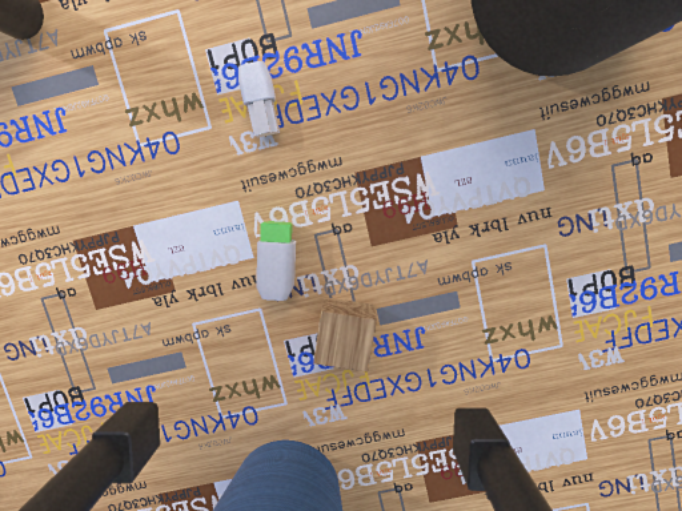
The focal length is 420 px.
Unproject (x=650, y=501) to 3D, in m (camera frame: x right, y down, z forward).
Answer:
(0.175, 0.139, 0.238)

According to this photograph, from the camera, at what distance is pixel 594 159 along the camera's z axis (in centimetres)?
20.9

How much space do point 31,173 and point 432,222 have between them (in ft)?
0.682

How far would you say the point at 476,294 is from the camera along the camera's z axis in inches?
8.70

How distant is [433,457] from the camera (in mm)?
237

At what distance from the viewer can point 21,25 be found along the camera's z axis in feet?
0.638

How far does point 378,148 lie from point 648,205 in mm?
139

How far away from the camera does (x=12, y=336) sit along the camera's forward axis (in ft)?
0.757

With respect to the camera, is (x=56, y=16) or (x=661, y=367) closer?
(x=56, y=16)

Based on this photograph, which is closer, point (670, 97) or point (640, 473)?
point (670, 97)

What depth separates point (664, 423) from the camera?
23.0cm

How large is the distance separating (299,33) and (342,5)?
24mm

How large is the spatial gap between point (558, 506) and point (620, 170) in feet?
0.618

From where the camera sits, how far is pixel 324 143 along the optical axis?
0.210 meters

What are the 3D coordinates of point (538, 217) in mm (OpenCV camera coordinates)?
(101, -19, 214)

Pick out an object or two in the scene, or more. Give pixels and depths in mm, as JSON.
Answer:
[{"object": "cube", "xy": [345, 334], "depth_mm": 198}, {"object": "plug", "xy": [276, 261], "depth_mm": 203}]

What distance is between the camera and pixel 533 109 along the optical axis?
20.6cm

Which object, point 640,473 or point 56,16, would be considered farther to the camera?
point 640,473
